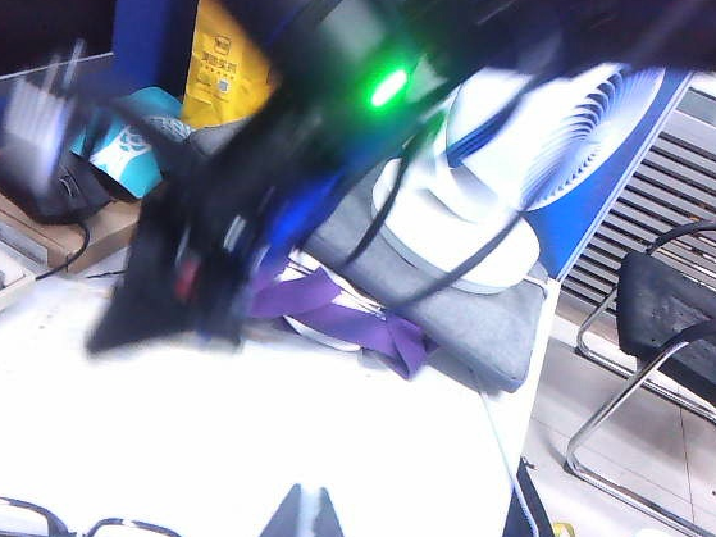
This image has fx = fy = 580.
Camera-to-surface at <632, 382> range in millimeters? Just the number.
1437
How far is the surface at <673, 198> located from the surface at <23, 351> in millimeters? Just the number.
1914
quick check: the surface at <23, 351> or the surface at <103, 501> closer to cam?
surface at <103, 501>
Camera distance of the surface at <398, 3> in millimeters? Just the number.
220
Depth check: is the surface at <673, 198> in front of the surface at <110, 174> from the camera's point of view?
no
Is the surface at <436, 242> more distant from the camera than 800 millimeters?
no
